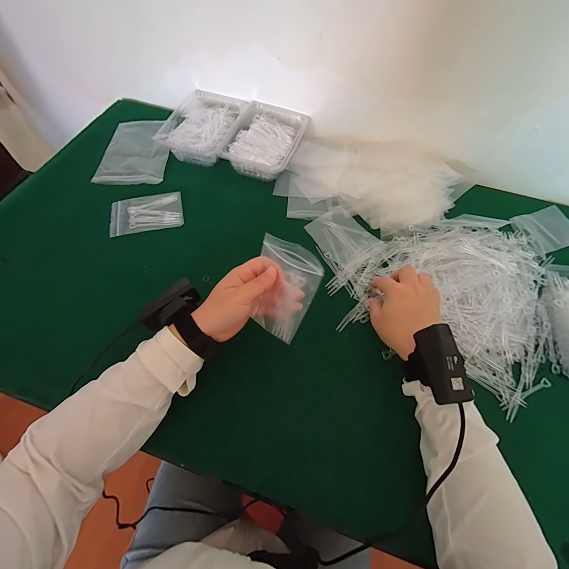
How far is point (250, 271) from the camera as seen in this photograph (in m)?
0.34

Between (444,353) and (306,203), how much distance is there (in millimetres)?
345

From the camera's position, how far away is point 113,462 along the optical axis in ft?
0.98

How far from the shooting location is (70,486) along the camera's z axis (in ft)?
0.89

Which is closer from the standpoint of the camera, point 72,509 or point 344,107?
point 72,509

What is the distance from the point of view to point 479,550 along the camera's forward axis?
0.807 feet

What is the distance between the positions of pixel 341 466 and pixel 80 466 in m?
0.34

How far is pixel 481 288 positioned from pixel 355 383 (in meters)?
0.24

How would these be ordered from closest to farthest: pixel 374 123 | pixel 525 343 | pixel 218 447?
pixel 525 343, pixel 218 447, pixel 374 123

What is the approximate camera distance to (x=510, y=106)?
19.02 inches

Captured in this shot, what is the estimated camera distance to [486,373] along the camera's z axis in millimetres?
366

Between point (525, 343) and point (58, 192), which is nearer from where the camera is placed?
point (525, 343)

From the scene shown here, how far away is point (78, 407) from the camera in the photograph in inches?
11.30

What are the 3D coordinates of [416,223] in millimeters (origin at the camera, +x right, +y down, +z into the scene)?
(215, -99, 459)

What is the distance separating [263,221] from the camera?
1.615 feet

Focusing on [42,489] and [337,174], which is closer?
[42,489]

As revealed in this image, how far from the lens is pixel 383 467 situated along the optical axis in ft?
1.29

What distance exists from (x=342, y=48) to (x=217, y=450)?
28.66 inches

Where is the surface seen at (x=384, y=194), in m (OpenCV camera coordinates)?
(0.172, -0.156, 0.486)

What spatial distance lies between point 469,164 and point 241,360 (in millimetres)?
570

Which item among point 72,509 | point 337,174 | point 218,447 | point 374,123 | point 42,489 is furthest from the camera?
point 374,123

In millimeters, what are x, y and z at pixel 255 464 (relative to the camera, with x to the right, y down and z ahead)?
(-48, 296, 463)

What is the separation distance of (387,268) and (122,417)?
0.40m
